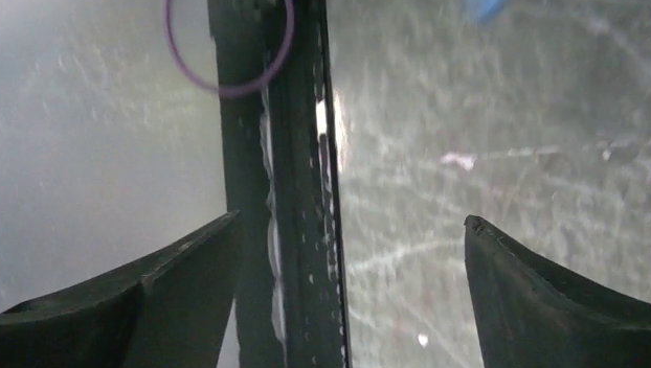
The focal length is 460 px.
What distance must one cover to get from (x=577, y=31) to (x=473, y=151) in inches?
5.80

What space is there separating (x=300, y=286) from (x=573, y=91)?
1.074 ft

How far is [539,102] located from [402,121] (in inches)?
5.17

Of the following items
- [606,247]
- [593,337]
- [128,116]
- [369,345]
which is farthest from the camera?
[128,116]

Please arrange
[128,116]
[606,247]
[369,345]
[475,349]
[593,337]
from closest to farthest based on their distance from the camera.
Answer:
[593,337] → [606,247] → [475,349] → [369,345] → [128,116]

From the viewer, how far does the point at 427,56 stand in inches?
17.34

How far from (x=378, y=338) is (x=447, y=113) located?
0.761ft

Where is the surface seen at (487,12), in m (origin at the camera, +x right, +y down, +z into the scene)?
(0.158, -0.168, 0.424)

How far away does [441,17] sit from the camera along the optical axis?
43.7cm

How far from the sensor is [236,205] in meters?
0.494

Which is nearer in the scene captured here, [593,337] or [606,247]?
[593,337]

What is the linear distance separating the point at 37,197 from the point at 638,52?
67.0 cm

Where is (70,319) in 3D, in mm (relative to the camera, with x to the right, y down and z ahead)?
(-36, 19, 69)

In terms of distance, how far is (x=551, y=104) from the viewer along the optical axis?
405 millimetres

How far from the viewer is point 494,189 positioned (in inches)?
16.53

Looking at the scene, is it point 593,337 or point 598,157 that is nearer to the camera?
point 593,337

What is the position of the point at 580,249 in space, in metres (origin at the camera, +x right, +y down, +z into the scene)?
(0.233, 0.060, 0.396)

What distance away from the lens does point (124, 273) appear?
0.324ft

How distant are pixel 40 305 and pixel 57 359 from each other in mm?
19

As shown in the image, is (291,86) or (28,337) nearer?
(28,337)

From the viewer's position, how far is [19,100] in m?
0.586

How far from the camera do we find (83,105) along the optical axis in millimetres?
557

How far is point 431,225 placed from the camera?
1.433 ft
